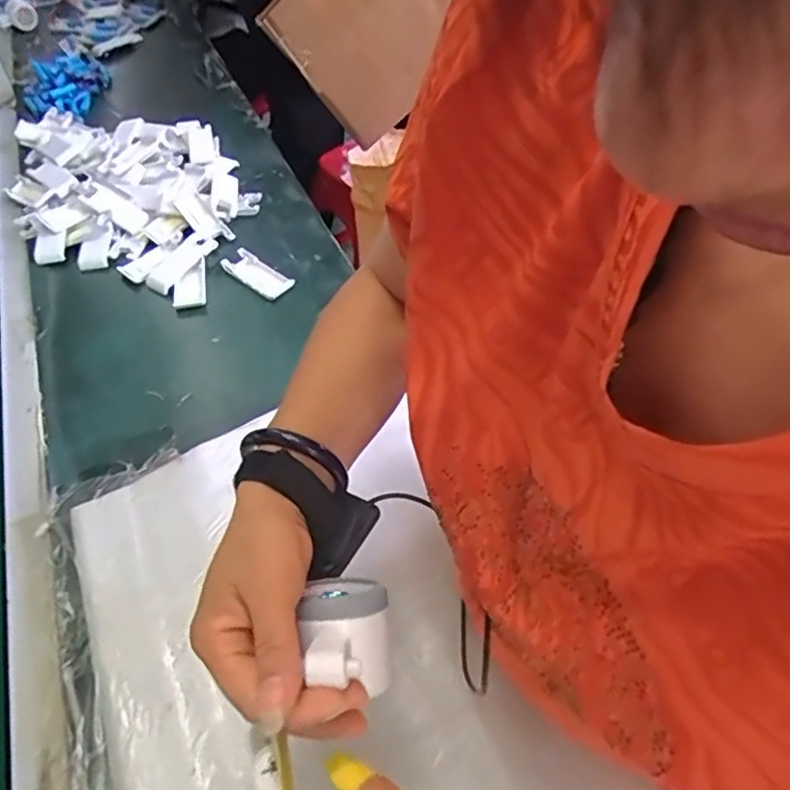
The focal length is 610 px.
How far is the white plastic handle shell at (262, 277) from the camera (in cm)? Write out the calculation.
Edge pixels: (226, 258), (283, 294)
Real size ~ 8.8 cm
Apparent size = sqrt((283 - 226)**2 + (294 - 258)**2) = 67 px
Distance = focal length * real size / apparent size = 610 * 8.8 / 67 = 80.1 cm
